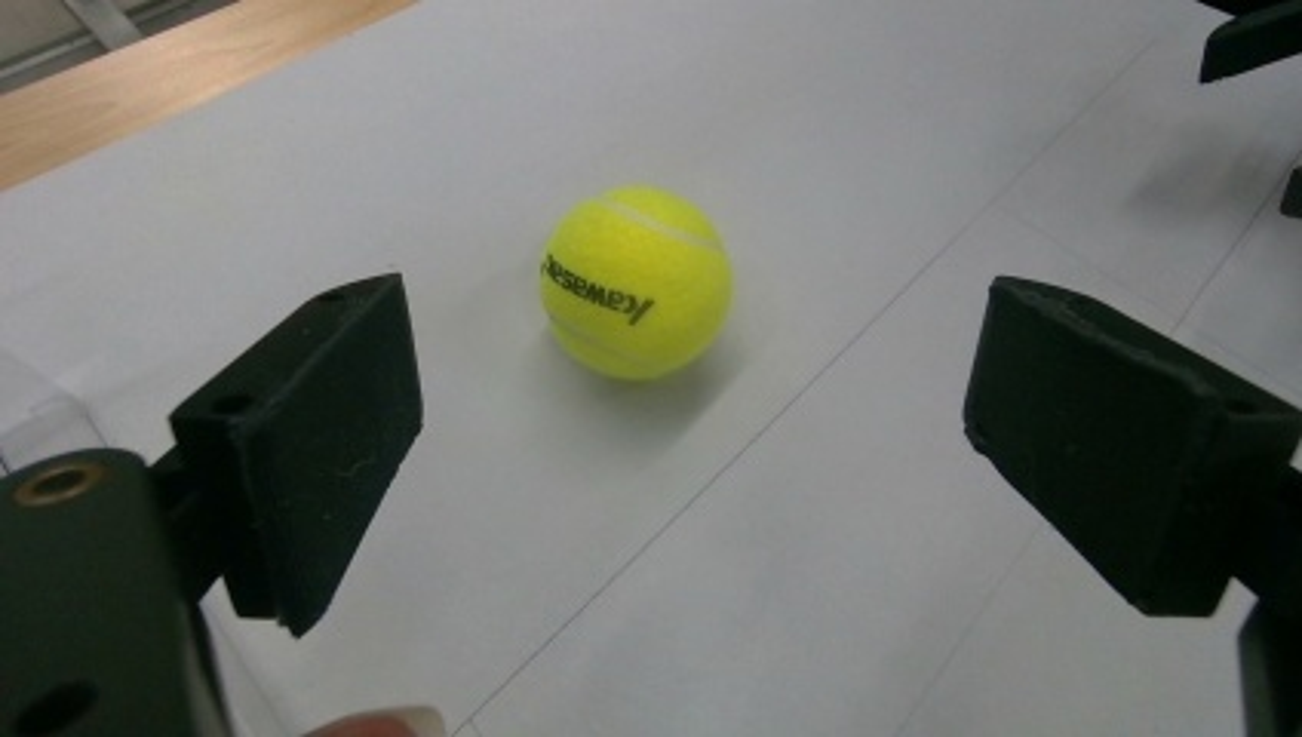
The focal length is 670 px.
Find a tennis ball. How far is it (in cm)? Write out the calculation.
Pixel: (634, 259)
Edge pixels: (635, 188), (635, 379)
Span in pixels = 379 - 188 = 191 px
Actual span: about 6.2 cm
Depth = focal length * actual span / span in pixels = 670 * 6.2 / 191 = 21.7 cm
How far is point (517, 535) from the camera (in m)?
0.219
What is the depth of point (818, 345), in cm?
26.6
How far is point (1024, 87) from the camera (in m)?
0.361
